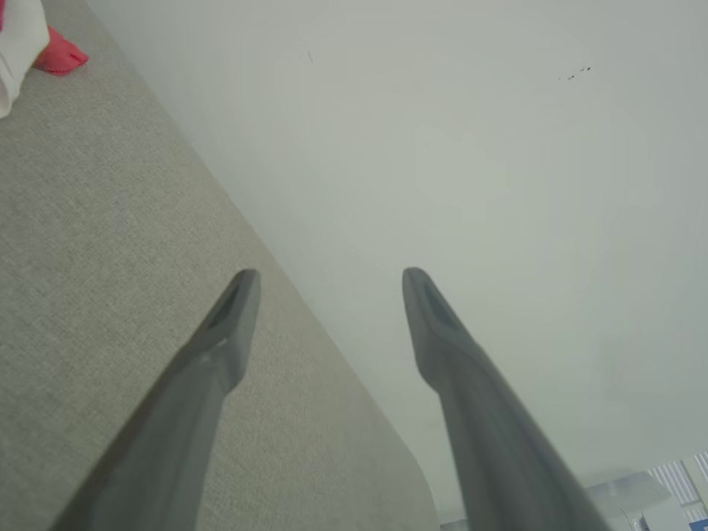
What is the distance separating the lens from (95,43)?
30.4 cm

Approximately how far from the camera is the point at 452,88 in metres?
0.537

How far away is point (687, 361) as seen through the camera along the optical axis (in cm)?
86.1

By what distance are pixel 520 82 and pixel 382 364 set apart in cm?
59.8

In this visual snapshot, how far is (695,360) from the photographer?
2.820ft

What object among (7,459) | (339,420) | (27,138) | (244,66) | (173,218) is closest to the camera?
(7,459)

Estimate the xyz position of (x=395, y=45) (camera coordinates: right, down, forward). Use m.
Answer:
(0.060, -0.316, 0.504)

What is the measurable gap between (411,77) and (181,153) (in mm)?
351

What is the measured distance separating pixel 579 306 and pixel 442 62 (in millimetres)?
567

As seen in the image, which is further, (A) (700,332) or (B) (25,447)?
(A) (700,332)

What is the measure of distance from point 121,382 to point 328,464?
0.229 meters

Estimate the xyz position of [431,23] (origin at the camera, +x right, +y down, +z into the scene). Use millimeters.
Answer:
(110, -340, 493)

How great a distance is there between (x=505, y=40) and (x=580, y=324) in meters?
0.594

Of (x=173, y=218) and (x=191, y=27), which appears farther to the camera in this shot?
(x=191, y=27)

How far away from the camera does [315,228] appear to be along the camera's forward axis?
63.7 cm

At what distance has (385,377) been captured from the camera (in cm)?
82.9

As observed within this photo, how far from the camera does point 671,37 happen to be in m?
0.516

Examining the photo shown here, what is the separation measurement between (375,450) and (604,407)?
761mm

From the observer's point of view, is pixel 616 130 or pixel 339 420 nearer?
pixel 339 420

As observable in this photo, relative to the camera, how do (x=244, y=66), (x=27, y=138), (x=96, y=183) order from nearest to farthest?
(x=27, y=138), (x=96, y=183), (x=244, y=66)

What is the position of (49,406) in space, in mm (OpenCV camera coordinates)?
(-139, 65, 158)

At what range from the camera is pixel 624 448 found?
1.017 meters

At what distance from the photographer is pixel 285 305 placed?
42.0 centimetres
